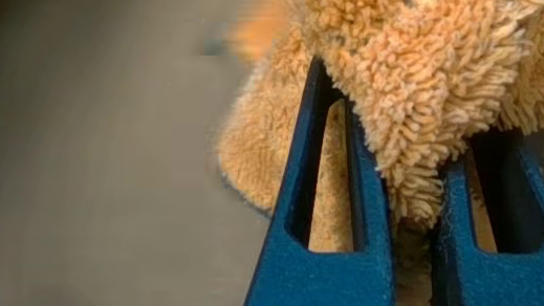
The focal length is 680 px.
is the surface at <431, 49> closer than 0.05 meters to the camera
no
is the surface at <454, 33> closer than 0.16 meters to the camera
yes
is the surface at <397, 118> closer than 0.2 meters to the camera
yes
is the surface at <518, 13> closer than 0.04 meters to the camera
no
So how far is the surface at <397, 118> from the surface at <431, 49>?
That's roughly 1.1 centimeters.
